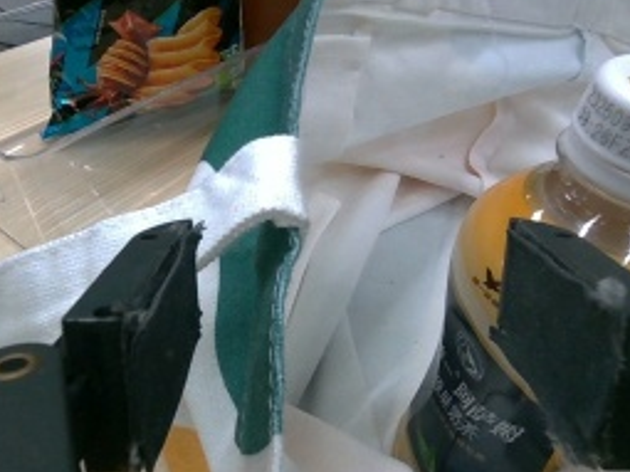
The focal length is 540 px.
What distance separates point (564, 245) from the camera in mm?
85

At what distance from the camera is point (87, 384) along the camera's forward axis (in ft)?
0.22

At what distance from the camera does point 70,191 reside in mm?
325

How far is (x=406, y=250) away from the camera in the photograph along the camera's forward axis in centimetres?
29.7

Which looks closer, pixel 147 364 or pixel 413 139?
pixel 147 364

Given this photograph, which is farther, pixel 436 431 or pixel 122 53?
pixel 122 53

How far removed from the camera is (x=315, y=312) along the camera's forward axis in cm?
25.4

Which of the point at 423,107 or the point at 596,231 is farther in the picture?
the point at 423,107

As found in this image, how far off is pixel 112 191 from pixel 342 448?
22.3cm

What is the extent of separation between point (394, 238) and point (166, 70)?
0.18m

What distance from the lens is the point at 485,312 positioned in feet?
0.40

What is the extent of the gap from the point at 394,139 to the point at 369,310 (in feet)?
0.30

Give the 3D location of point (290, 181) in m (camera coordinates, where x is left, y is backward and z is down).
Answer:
(0.005, -0.111, -0.011)

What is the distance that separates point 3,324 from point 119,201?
0.654 ft

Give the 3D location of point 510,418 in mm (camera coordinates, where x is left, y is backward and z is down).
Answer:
(-50, -138, 47)

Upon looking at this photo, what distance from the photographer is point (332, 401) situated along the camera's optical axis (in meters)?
0.23

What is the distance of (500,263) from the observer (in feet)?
0.36
